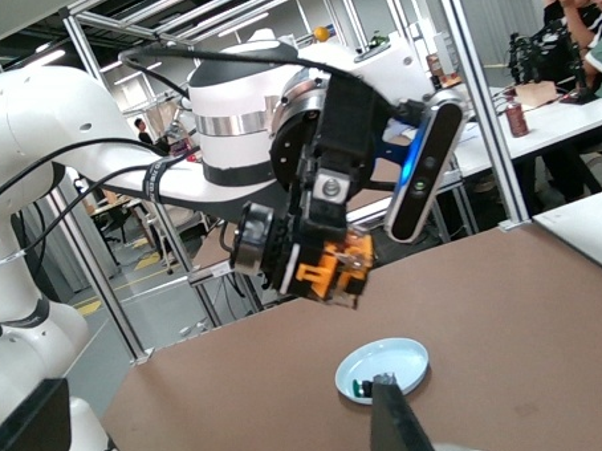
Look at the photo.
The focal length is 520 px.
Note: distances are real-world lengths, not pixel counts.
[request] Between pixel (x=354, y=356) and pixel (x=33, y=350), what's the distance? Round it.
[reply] 63 centimeters
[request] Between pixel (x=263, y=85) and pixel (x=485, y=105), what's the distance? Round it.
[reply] 110 centimeters
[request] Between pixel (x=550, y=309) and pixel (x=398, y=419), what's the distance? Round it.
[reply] 101 centimeters
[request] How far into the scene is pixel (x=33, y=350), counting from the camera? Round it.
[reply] 71 centimeters
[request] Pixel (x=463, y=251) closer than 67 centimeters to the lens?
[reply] no
